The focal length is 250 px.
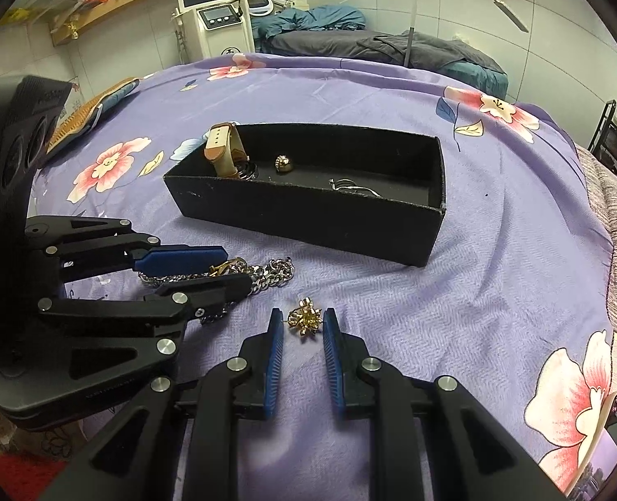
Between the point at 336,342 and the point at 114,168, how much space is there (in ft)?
1.26

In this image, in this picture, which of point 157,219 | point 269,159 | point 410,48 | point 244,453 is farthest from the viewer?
point 410,48

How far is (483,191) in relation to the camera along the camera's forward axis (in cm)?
16.9

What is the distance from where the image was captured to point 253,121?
0.31 m

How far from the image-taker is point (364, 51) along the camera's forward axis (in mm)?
726

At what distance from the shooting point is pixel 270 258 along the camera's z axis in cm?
15.9

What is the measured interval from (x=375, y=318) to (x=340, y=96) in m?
0.35

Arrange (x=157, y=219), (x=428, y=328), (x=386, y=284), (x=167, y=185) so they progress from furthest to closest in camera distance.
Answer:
(x=157, y=219) → (x=167, y=185) → (x=386, y=284) → (x=428, y=328)

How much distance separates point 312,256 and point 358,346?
0.240ft

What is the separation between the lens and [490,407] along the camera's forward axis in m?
0.08

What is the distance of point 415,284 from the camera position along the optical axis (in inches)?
5.12

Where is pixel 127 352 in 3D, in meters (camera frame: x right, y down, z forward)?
(-0.061, 0.035, 0.065)

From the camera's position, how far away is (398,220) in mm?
121

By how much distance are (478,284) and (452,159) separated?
0.14m

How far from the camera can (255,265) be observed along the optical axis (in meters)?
0.16

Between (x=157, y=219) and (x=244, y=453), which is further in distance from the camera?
(x=157, y=219)

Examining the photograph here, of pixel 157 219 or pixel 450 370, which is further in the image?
pixel 157 219

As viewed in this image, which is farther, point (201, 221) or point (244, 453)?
point (201, 221)

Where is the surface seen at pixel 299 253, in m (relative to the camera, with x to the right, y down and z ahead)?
(-0.006, 0.002, 0.158)

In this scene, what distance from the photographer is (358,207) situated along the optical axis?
4.90 inches

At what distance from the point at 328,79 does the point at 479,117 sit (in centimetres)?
28.8

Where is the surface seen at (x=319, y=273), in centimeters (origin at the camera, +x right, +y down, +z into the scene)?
(0.6, 1.3, 14.6)

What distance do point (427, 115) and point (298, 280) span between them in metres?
0.29
